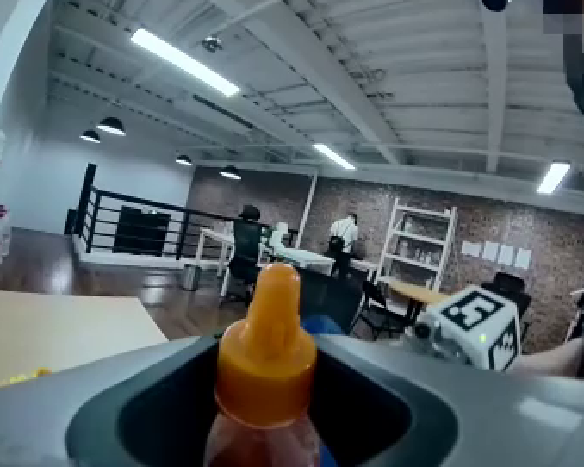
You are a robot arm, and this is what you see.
In this image, the depth of pixel <80, 245> is roughly 2.9 m.
Checking pixel <333, 62> against pixel <233, 200>, the one with less depth is pixel <333, 62>.
Pixel <257, 57> lies at a distance from pixel <214, 278> of about 3.1 m.
Pixel <257, 57> sits 2.5 m from the camera.
